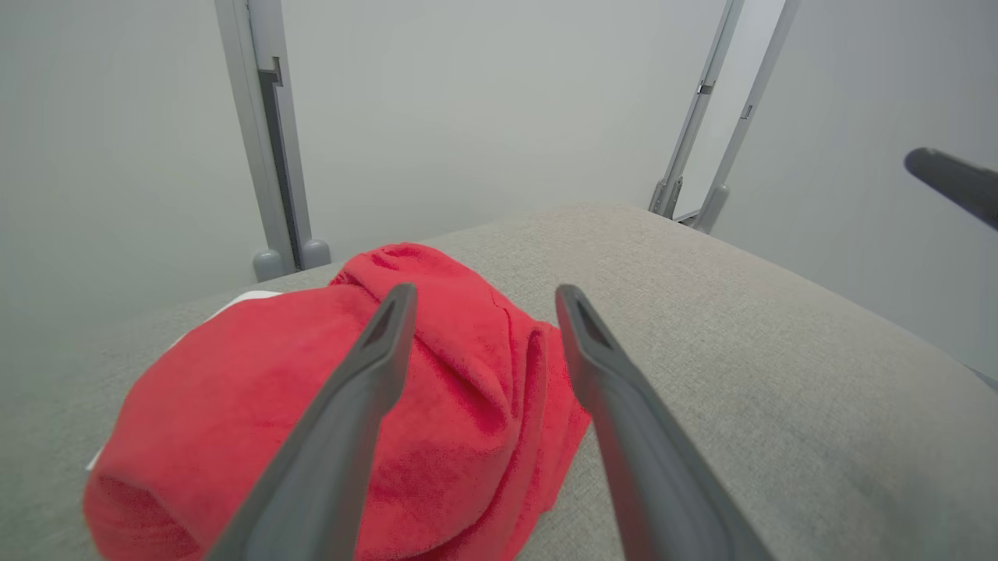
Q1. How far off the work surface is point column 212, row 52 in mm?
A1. about 117 millimeters

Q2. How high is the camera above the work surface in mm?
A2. about 185 millimeters

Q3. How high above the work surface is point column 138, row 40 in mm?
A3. about 126 millimeters

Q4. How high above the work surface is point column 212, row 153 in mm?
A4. about 0 millimeters

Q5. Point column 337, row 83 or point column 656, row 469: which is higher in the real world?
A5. point column 656, row 469

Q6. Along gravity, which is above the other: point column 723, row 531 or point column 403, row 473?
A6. point column 723, row 531

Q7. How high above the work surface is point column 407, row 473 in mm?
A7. about 68 millimeters

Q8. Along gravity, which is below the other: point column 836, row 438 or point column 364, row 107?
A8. point column 836, row 438

